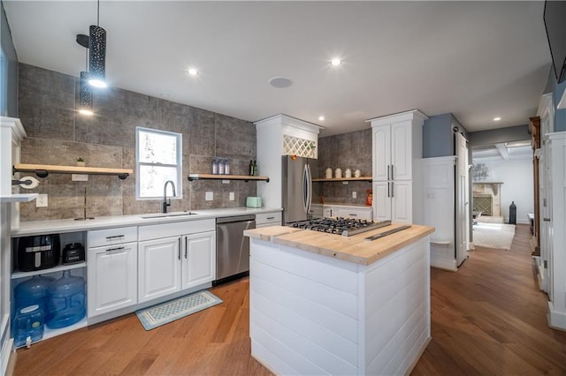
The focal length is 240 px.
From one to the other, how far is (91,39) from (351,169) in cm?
460

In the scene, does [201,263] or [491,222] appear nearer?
[201,263]

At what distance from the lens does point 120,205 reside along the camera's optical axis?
294 centimetres

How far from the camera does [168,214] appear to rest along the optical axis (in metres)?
3.11

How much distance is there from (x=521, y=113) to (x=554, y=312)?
3167mm

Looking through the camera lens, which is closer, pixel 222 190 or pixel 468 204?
pixel 222 190

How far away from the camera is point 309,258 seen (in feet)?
4.86

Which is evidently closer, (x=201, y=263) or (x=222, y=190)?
(x=201, y=263)

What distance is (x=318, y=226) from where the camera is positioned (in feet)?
6.41

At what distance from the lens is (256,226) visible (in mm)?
3629

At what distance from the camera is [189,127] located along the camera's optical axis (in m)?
3.59

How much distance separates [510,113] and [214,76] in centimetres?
458

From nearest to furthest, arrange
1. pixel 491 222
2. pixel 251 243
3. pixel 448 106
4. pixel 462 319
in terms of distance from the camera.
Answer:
1. pixel 251 243
2. pixel 462 319
3. pixel 448 106
4. pixel 491 222

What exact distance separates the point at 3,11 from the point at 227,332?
2.97m

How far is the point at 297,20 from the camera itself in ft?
5.86

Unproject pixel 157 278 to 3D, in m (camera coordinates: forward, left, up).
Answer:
(2.64, 1.35, -0.98)

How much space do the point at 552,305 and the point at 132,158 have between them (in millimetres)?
4746

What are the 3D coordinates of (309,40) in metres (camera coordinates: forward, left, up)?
(2.01, -0.22, 1.22)

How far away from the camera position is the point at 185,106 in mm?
3547

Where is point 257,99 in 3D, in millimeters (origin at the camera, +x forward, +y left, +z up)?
(3312, 342, 1205)

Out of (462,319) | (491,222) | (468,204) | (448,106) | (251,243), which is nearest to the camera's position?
(251,243)

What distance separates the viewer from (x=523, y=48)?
2.11 metres

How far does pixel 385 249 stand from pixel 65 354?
253 centimetres
